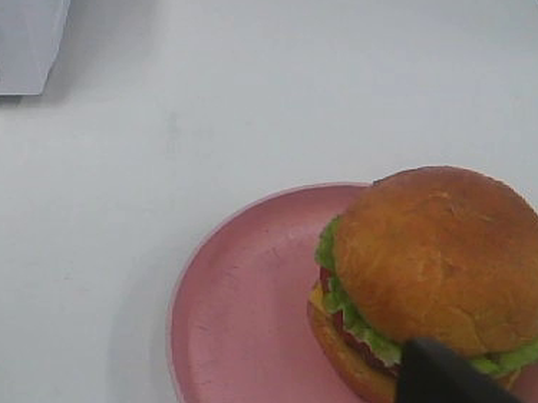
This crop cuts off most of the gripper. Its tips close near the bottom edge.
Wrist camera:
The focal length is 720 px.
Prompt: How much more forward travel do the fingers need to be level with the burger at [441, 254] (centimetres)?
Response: ~17.8 centimetres

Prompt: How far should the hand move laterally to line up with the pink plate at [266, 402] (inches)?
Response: 1.7 inches right

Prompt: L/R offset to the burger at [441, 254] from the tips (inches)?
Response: 4.5 inches right

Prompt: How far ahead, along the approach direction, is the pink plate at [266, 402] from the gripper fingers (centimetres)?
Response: ~20.3 centimetres

